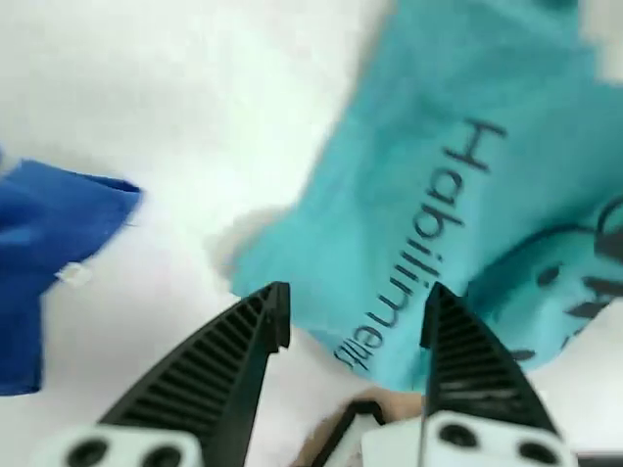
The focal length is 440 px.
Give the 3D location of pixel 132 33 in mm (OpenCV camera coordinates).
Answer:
(-75, -83, 185)

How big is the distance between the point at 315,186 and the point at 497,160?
82mm

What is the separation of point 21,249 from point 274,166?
112mm

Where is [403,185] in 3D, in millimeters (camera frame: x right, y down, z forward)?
(43, -23, 209)

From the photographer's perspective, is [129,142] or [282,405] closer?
[129,142]

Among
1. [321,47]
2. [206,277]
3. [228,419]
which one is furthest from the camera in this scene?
[206,277]

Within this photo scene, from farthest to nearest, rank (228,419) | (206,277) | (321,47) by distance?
(206,277), (321,47), (228,419)

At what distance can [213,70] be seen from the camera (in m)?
0.191

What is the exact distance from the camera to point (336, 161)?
8.09 inches

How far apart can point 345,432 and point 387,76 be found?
0.645ft

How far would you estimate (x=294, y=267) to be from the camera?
0.226 m

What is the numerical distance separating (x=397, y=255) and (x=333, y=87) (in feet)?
0.282

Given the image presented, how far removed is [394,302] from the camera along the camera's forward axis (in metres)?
0.230

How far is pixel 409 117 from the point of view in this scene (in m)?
0.197

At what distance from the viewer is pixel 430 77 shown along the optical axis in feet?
0.626

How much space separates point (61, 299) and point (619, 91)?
0.907ft

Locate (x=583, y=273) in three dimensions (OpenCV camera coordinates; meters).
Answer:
(0.116, 0.017, 0.189)

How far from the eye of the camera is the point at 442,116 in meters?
0.196

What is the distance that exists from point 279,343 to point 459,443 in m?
0.059

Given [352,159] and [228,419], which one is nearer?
[228,419]

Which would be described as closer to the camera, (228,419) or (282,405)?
(228,419)

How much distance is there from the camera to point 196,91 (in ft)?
0.637

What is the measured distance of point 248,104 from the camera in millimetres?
196
